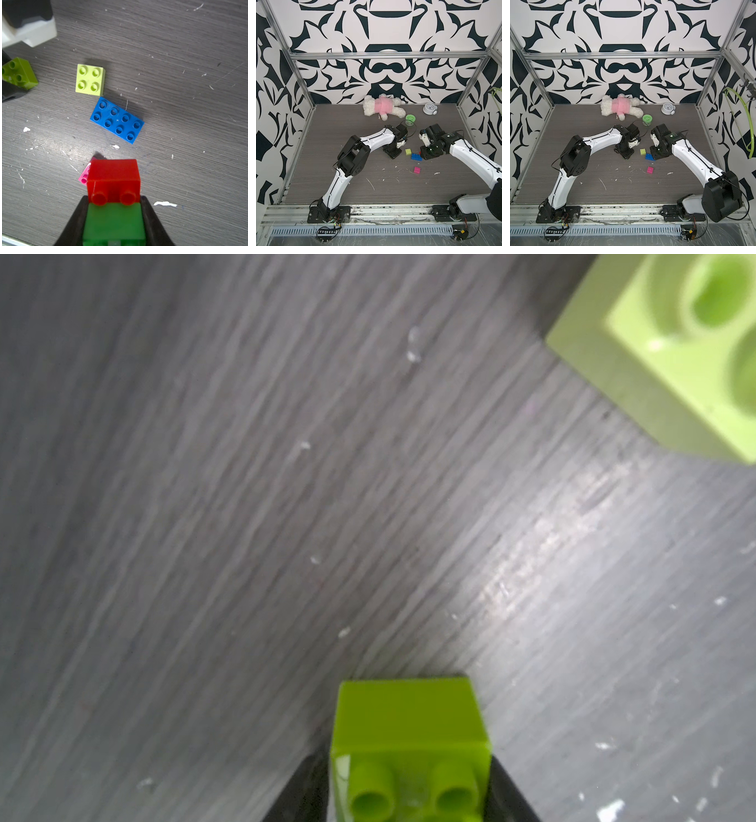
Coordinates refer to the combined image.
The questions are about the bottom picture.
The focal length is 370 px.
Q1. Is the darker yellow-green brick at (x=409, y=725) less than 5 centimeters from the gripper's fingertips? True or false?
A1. true

